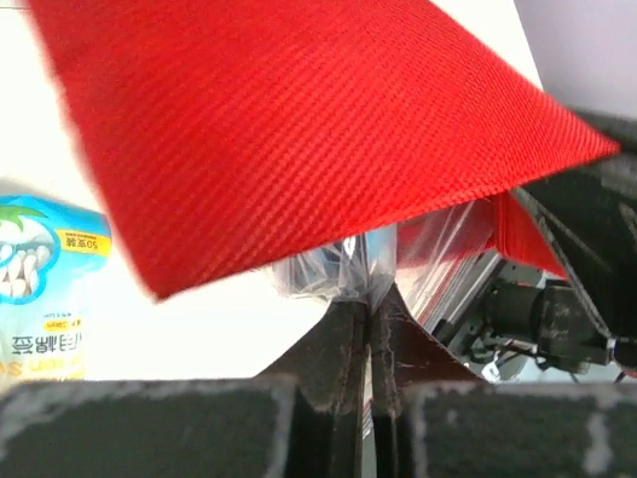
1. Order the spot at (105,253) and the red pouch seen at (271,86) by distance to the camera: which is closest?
The red pouch seen at (271,86).
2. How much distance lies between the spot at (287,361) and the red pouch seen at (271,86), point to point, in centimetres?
4.7 cm.
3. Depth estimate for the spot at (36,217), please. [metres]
0.306 m.
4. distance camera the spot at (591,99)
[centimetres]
67.0 cm.
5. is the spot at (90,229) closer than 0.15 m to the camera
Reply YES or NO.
NO.
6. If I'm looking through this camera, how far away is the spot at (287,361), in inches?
3.5 in.
